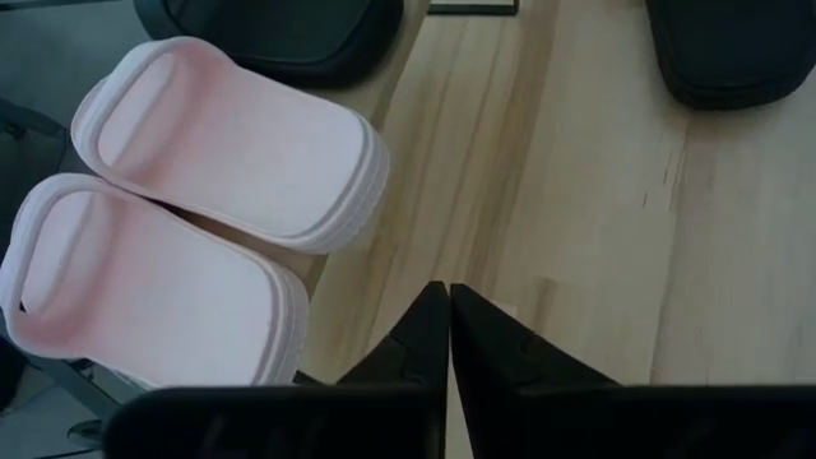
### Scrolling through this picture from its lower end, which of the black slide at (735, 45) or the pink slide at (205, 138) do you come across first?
The pink slide.

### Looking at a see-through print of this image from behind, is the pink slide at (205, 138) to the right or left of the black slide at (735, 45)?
Right.

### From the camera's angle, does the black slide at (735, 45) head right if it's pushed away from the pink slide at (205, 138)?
Yes.

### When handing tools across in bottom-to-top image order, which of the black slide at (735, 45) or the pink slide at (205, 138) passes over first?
The pink slide.

